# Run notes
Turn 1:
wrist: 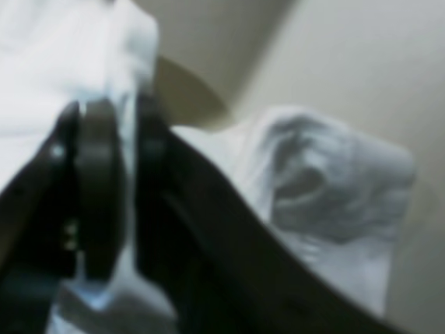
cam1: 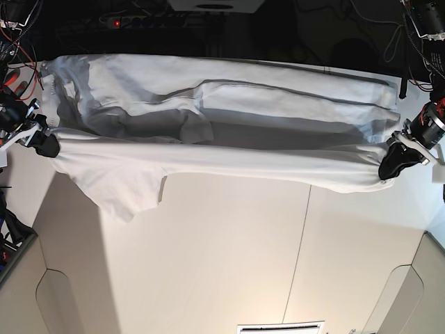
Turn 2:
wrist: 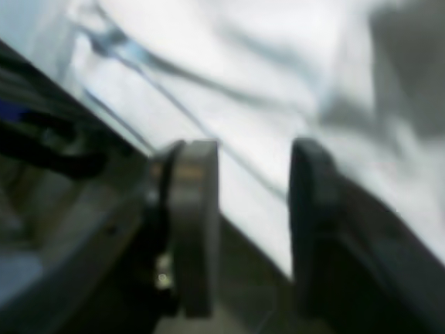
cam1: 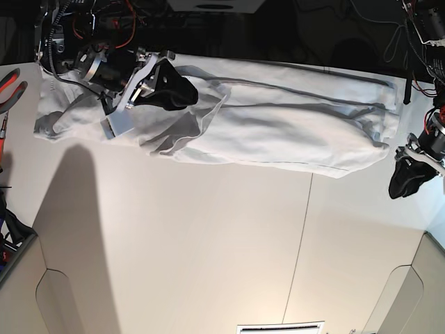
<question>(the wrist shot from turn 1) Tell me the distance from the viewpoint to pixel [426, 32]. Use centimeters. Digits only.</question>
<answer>17.6</answer>
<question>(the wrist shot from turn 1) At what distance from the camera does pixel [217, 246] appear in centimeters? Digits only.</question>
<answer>7.1</answer>
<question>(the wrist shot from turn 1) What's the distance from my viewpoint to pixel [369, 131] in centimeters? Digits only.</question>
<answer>17.9</answer>
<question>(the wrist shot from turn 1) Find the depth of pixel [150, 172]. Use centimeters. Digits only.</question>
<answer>9.3</answer>
